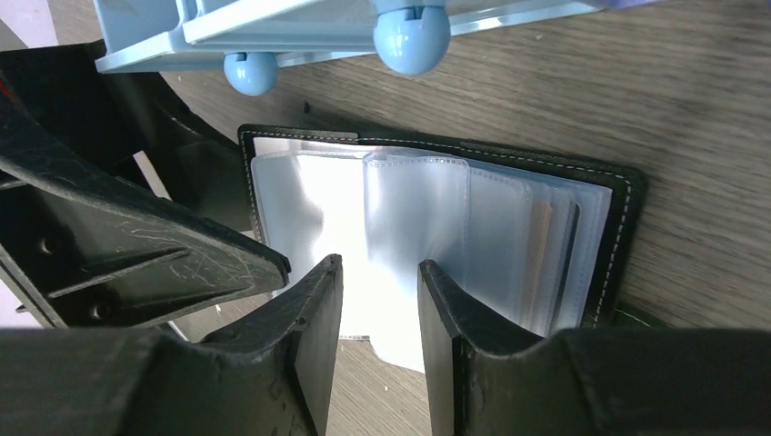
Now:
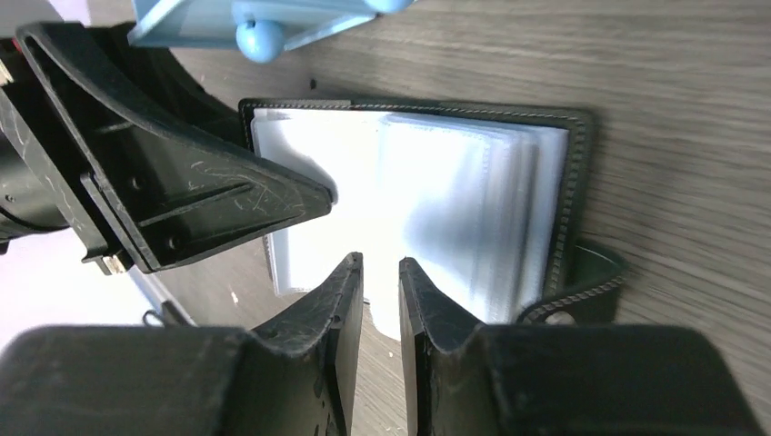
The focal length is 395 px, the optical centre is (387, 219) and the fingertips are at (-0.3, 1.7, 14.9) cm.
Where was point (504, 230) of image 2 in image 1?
[525, 290]
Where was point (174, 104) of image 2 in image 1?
[145, 129]
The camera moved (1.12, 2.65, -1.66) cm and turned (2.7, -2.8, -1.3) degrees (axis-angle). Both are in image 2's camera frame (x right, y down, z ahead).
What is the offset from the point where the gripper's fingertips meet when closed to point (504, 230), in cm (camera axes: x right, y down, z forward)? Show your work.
In image 1: (525, 290)
Lens distortion: small
Without the rotation = (525, 290) rotated by (-2.7, 2.8, 1.3) degrees = (547, 314)
Parallax in y = 314 − 230 = 84 px
Pixels from centre = 314 − 219 = 95 px
Depth = (focal length × move down − pixels from centre × move ahead) ÷ parallax = (395 × 2.65 − 95 × (-1.66)) ÷ 84 = (1046.75 − (-157.7)) ÷ 84 = 1204.45 ÷ 84 = 14.3 cm
Right of the camera = (x − centre x) × depth ÷ focal length = (504 − 387) × 14.3 ÷ 395 = 4.2 cm
Down from the camera = (y − centre y) × depth ÷ focal length = (230 − 219) × 14.3 ÷ 395 = 0.4 cm
From the fingertips = (right, down, depth) − fingertips = (4.2, 0.4, 14.3) − (-0.3, 1.7, 14.9) = (4.5, -1.3, -0.6) cm
Between the fingers? maybe
